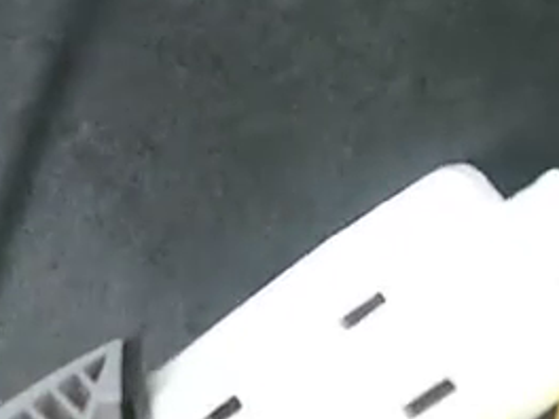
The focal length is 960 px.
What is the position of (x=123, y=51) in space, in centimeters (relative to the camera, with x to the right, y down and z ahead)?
(-2.0, -2.1, 12.6)

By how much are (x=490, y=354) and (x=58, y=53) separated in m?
0.068

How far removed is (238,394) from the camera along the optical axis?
0.354 feet

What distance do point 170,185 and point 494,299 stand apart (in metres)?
0.045

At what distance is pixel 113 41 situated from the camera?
0.126 meters

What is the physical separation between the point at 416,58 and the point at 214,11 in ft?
0.085

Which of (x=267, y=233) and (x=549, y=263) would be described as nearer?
(x=549, y=263)

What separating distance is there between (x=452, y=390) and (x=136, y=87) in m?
0.056

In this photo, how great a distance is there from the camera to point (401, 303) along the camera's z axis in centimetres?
10.4

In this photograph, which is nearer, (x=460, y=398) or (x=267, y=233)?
(x=460, y=398)

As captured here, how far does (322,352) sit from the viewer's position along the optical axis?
4.17 inches

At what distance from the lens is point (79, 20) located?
0.127m

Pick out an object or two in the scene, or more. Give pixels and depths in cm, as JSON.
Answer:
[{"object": "socket", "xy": [397, 333], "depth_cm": 10.4}]

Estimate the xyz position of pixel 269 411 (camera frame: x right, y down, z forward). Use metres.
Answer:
(-0.001, 0.022, 0.107)

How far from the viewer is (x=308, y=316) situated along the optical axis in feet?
0.349

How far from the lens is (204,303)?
0.418 ft

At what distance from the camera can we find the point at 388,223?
105 millimetres
